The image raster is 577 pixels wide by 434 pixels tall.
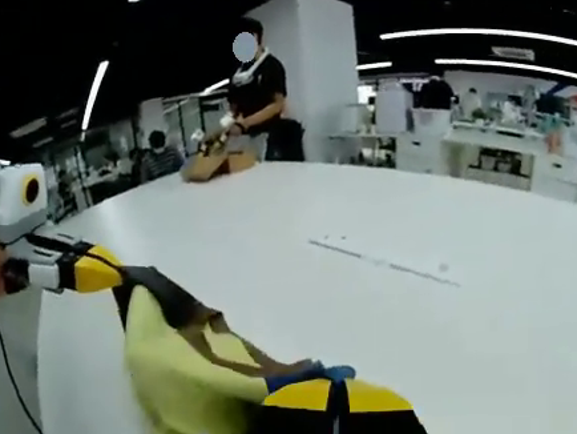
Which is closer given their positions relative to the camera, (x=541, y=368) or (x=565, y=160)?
(x=541, y=368)

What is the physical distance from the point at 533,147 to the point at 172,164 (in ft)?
11.13

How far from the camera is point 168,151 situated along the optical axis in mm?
2721

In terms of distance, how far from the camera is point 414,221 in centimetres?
56.3

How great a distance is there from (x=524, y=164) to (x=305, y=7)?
12.600 feet

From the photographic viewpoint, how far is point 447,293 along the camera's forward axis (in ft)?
1.09

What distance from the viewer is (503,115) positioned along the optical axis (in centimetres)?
398.8

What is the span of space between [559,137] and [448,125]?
0.97m

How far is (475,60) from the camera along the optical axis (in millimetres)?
4354

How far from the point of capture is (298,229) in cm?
61.0

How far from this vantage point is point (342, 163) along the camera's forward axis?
299.2 centimetres

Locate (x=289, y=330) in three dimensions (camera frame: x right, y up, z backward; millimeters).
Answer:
(-2, -138, -325)

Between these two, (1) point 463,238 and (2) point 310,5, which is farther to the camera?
(2) point 310,5

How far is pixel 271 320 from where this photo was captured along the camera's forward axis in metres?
0.35

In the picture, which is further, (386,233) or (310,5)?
(310,5)

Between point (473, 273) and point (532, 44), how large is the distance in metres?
6.26

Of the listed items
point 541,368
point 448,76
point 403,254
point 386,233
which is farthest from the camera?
point 448,76

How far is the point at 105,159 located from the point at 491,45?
801.3 centimetres

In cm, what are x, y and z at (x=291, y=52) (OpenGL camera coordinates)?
(-2.7, 167.1, -252.3)

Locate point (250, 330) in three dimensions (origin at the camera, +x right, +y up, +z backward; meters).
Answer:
(-0.051, -0.141, -0.333)

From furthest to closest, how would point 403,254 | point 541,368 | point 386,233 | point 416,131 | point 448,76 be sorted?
point 448,76 > point 416,131 > point 386,233 > point 403,254 > point 541,368

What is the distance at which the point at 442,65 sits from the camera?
5.00 metres

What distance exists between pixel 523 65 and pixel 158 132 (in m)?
6.60
